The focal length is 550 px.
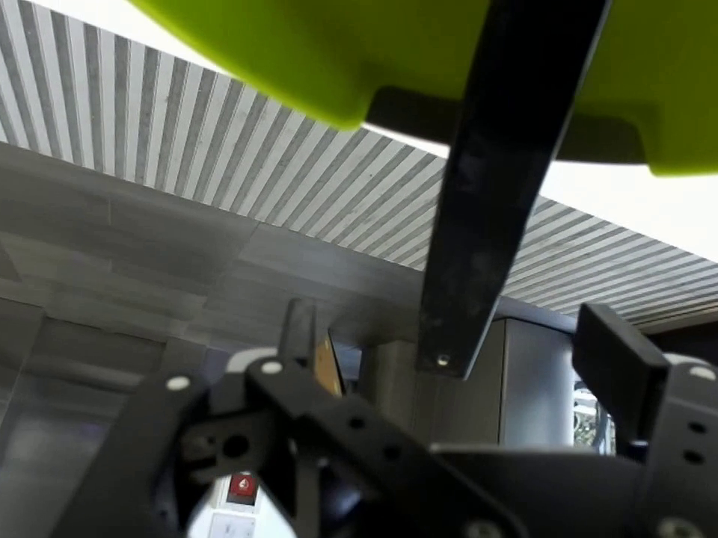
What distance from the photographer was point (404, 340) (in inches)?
147.07

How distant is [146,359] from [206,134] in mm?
3501

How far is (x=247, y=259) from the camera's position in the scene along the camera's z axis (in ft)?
8.895

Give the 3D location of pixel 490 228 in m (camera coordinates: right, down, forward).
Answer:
(0.029, -0.009, 0.120)

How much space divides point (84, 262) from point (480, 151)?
3.379 meters

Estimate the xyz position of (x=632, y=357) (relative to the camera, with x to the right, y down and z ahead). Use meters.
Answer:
(0.065, 0.021, 0.133)

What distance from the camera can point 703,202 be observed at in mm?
283

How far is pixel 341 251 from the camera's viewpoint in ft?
8.057

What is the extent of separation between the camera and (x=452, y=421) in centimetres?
327.4

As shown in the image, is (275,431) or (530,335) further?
(530,335)

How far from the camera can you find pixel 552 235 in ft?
6.770

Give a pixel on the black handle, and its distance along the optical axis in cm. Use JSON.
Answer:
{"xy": [505, 187], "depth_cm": 11.2}

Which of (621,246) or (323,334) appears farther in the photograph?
(323,334)

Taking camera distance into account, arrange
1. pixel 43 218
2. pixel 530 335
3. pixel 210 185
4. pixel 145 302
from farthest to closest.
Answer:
pixel 145 302 → pixel 530 335 → pixel 43 218 → pixel 210 185

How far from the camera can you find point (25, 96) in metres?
1.648

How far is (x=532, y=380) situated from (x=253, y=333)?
204.7 cm

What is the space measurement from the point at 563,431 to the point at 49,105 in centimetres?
282.3

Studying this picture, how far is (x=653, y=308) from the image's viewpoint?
2560 mm
